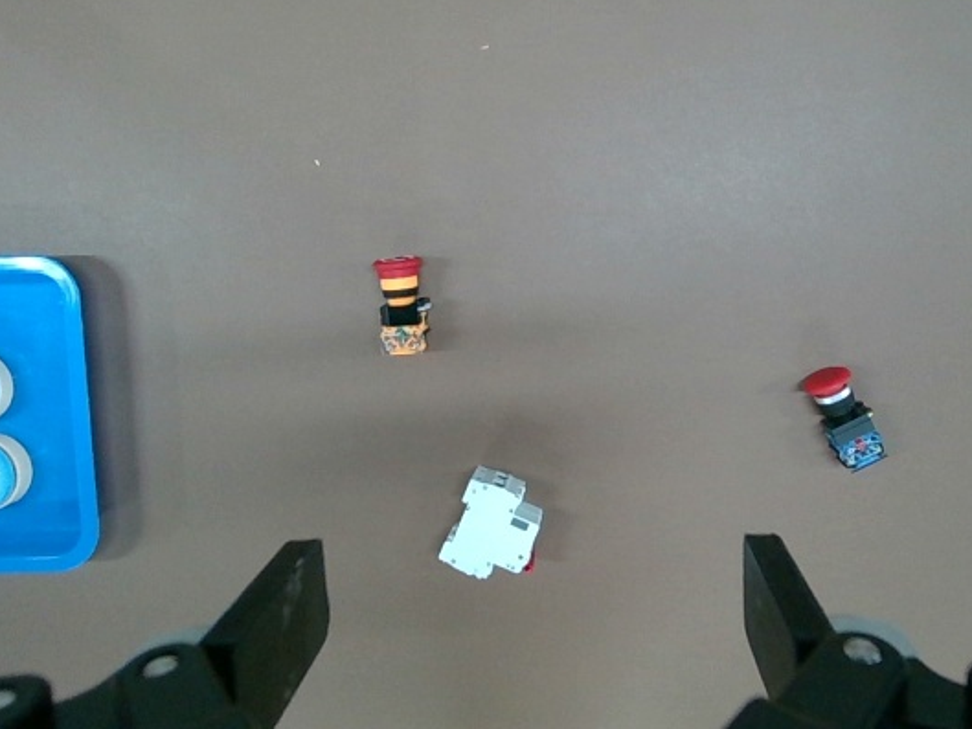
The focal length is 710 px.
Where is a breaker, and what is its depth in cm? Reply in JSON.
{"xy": [489, 524], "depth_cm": 56.7}
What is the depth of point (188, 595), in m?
0.618
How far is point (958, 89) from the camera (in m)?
0.561
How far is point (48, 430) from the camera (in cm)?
60.8
